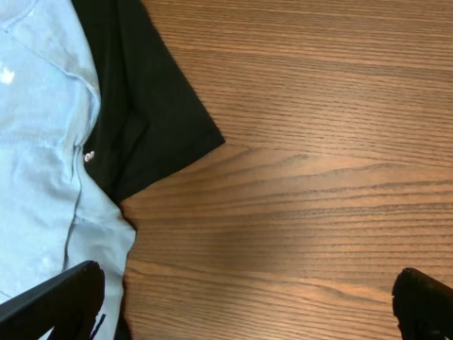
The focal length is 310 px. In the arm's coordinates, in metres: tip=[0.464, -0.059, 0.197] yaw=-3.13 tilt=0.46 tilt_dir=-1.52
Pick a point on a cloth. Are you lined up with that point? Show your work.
Cloth: pixel (37, 222)
Spot straight below the gripper: (254, 207)
Error right in the image ≈ -0.190 m
Error up in the image ≈ -0.013 m
Image right, in the arm's axes = (cos(yaw), sin(yaw)) = (cos(-3.13), sin(-3.13)) = (-1.000, -0.012)
Image up, in the arm's axes = (-sin(yaw), cos(yaw)) = (0.012, -1.000)
Move = error right × image right + error up × image up = -0.190 × (-1.000, -0.012) + (-0.013) × (0.012, -1.000) = (0.190, 0.015) m
Goal = tip + move = (0.464, -0.059) + (0.190, 0.015) = (0.654, -0.044) m
Length of the move = √(0.190² + 0.015²) = 0.191 m
Lined up (within 0.02 m)? 0.191 ≥ 0.02, so no
